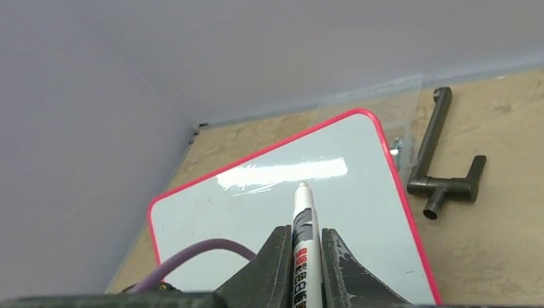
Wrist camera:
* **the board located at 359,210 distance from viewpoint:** 41 centimeters
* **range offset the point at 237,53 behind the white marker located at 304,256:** 69 centimeters
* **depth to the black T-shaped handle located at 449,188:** 49 centimeters
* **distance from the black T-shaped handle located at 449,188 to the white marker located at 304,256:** 43 centimeters
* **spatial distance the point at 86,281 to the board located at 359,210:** 68 centimeters
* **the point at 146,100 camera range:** 100 centimeters
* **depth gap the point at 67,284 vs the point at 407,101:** 16 centimeters
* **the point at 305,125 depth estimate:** 79 centimeters
